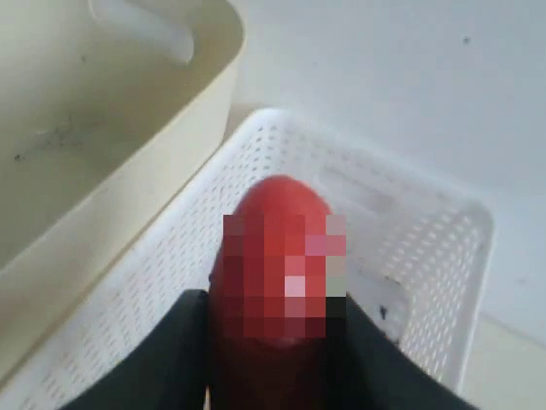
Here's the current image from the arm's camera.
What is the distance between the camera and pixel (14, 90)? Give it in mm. 317
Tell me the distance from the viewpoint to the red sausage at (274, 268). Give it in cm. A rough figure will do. 10
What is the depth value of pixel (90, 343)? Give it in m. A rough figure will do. 0.20
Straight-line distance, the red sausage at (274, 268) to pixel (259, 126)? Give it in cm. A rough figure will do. 19
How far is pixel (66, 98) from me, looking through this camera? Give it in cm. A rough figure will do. 34
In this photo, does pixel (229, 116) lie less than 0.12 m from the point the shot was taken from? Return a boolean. False
